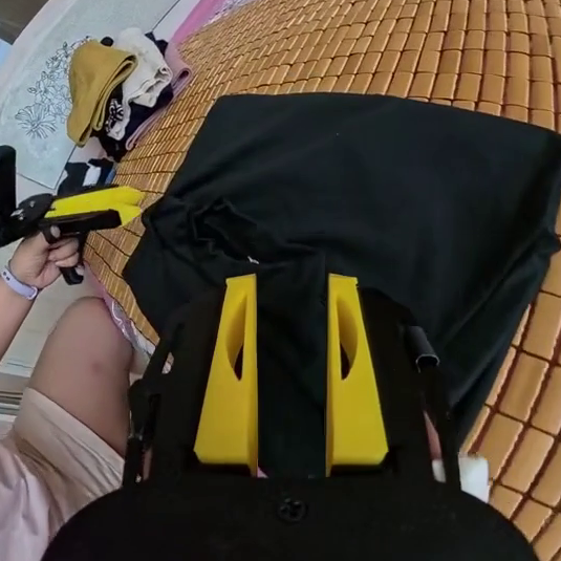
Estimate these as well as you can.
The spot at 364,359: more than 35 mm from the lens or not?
Yes
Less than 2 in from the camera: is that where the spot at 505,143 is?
No
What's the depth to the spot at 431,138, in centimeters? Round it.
It's about 18 cm away.
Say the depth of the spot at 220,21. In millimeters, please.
615 mm from the camera.
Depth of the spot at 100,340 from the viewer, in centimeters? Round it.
Estimated at 44 cm.
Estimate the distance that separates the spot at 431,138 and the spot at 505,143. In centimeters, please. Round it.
Roughly 5 cm.
